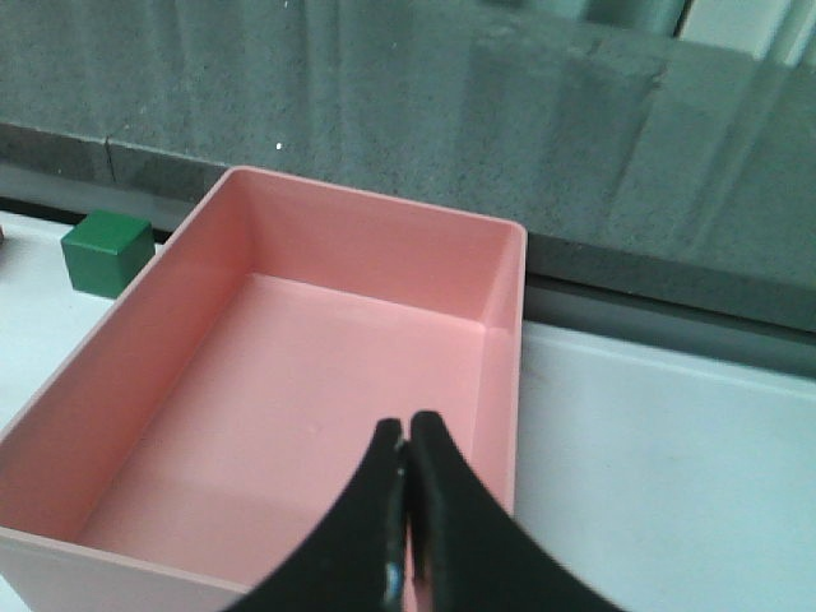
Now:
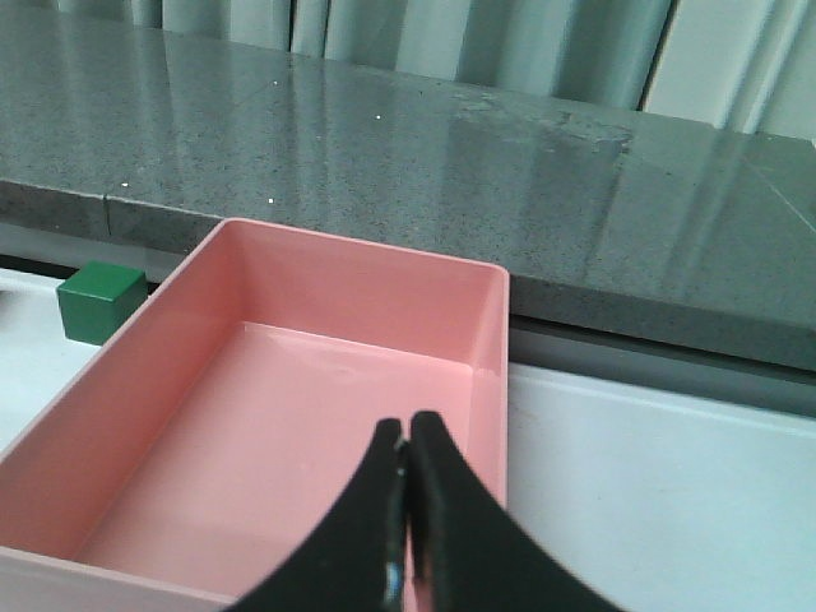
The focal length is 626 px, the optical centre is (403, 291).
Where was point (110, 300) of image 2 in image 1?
[115, 253]
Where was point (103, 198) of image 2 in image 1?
[105, 142]
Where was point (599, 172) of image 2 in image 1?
[629, 112]
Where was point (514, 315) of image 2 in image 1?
[531, 274]
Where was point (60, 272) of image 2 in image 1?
[67, 217]
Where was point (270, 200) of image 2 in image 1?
[279, 146]
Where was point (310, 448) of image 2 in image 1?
[319, 409]
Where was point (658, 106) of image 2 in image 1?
[696, 31]
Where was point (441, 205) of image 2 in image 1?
[459, 152]
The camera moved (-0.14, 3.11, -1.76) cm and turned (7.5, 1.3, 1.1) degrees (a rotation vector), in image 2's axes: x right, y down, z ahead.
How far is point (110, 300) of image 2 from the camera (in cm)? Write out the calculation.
In image 1: (115, 253)
Lens distortion: small
With the camera's turn undone = (115, 253) rotated by (-7.5, -1.3, -1.1) degrees = (97, 341)
Shift in y = 341 - 300 = 41 px
Pixels from centre = 341 - 291 = 50 px
Depth = (focal length * move down - pixels from centre * move ahead) / shift = (626 * 3.11 - 50 * (-1.76)) / 41 = (1946.86 - (-88)) / 41 = 2034.86 / 41 = 49.6 cm
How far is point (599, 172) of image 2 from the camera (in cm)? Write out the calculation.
In image 1: (629, 112)
Lens distortion: small
With the camera's turn undone = (629, 112) rotated by (-7.5, -1.3, -1.1) degrees = (604, 195)
Shift in y = 195 - 172 = 23 px
Pixels from centre = 195 - 291 = -96 px
Depth = (focal length * move down - pixels from centre * move ahead) / shift = (626 * 3.11 - (-96) * (-1.76)) / 23 = (1946.86 - 168.96) / 23 = 1777.9 / 23 = 77.3 cm
